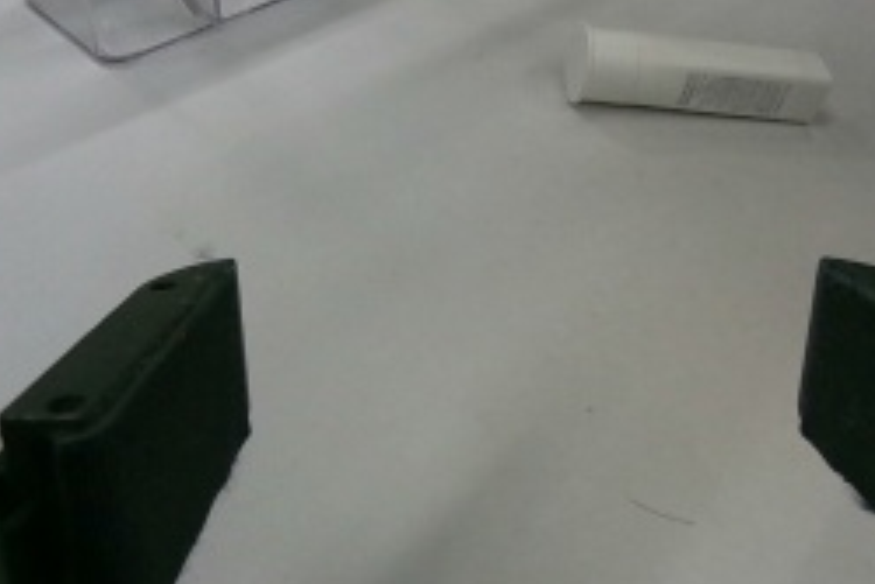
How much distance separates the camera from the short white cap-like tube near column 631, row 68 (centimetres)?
~24.9 cm
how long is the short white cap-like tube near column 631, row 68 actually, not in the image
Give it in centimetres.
~8.9 cm
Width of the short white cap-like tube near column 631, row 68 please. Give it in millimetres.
~22 mm
